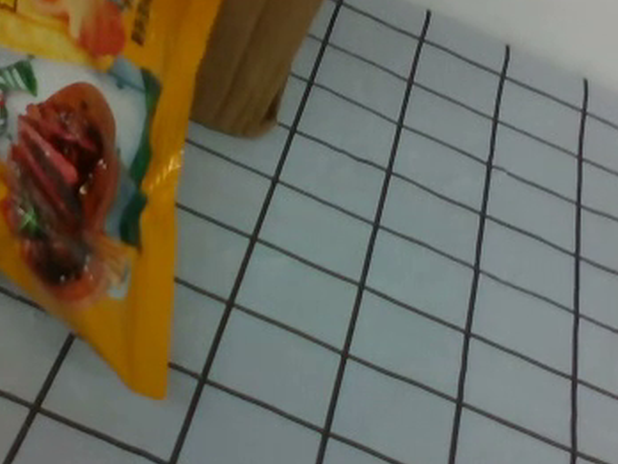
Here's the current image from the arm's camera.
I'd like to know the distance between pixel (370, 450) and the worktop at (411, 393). 0.035 m
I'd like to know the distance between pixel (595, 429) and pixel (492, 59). 0.236 m
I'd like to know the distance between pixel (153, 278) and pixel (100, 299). 0.036 m
